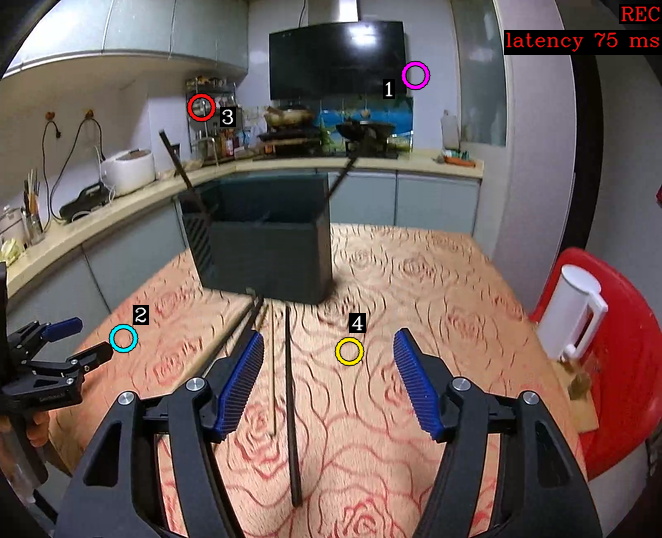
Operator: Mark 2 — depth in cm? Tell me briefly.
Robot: Looking through the camera, mark 2 is about 27.2 centimeters away.
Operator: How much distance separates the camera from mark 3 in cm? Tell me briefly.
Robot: Mark 3 is at a depth of 111.6 centimeters.
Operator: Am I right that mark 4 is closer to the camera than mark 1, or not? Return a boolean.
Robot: true
